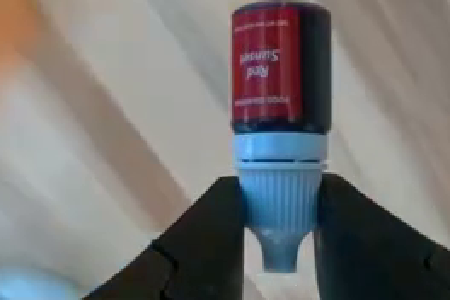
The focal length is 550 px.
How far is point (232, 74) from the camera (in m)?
0.102
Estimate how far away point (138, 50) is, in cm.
20.2
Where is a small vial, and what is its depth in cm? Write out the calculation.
Location: (280, 28)
Edges: (281, 0), (281, 271)
Span in pixels = 271 − 0 = 271 px
Actual span ≈ 4.9 cm
Distance = focal length × actual span / span in pixels = 550 × 4.9 / 271 = 9.9 cm
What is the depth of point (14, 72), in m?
0.233
